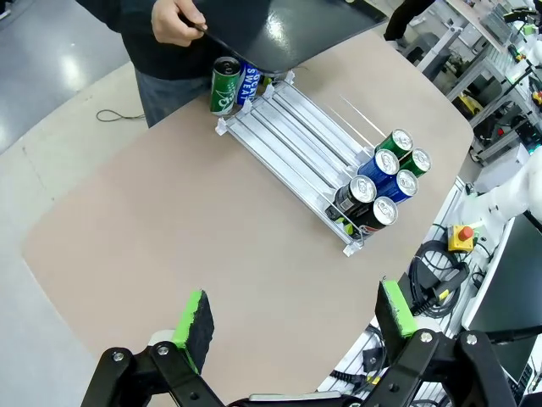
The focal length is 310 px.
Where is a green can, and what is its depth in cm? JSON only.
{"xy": [226, 68], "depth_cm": 53.0}
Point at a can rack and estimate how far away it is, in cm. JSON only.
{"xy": [289, 133], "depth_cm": 65.8}
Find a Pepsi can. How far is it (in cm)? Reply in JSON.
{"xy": [383, 165], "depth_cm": 52.4}
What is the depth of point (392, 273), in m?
0.618
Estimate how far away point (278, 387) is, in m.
0.488
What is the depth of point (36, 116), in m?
1.393
